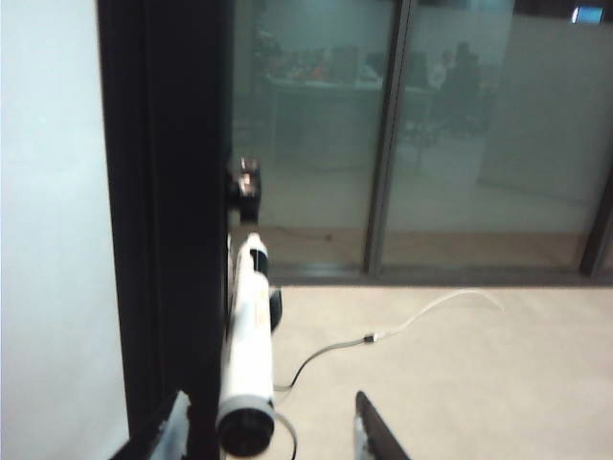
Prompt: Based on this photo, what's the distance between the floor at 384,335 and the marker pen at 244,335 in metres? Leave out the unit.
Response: 1.43

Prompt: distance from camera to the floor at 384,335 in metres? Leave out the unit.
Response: 1.51

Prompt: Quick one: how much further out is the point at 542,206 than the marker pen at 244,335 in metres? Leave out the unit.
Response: 1.60

